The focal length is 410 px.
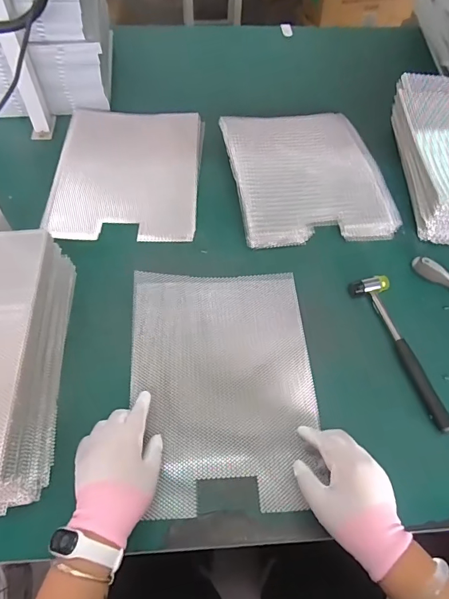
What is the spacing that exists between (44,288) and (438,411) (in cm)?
55.2

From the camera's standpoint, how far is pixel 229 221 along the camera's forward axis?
0.72 metres

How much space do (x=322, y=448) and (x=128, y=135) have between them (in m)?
0.66

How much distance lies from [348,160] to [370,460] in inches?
21.43

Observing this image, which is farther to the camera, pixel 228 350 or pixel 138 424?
pixel 228 350

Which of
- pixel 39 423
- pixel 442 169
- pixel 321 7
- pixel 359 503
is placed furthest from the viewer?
pixel 321 7

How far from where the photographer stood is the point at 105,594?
38.1 cm

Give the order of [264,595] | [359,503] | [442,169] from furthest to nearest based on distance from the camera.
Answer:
[264,595] → [442,169] → [359,503]

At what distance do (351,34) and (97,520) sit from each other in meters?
1.21

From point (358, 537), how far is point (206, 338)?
313 millimetres

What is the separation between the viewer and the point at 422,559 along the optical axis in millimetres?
412

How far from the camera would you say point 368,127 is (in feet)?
3.62

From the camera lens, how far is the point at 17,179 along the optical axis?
0.75 m

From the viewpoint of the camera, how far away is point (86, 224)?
0.69 metres

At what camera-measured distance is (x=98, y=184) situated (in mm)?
733

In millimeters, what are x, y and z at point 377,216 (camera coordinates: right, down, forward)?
(264, -144, 699)

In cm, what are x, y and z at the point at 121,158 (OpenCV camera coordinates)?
(-19.4, -26.5, 76.2)

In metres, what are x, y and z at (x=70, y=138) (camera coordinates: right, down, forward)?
(-0.298, -0.310, 0.784)

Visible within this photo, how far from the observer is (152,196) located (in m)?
0.72

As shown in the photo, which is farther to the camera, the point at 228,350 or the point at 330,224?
the point at 330,224

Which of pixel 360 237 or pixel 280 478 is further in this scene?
pixel 360 237

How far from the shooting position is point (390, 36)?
1054mm

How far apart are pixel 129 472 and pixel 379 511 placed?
0.27 meters
